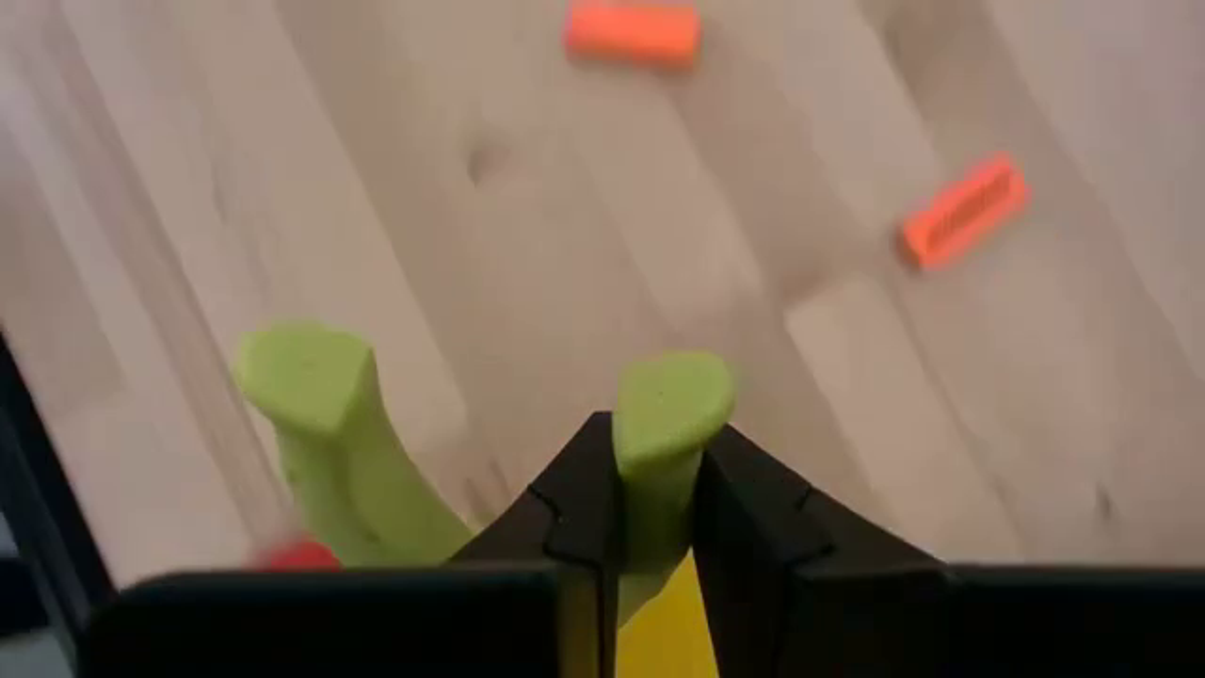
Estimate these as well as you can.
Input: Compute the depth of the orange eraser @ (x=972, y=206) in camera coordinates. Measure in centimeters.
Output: 25.3 cm.
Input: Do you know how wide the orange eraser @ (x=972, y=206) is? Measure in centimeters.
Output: 2.5 cm.
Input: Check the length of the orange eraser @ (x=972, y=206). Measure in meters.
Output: 0.053 m.
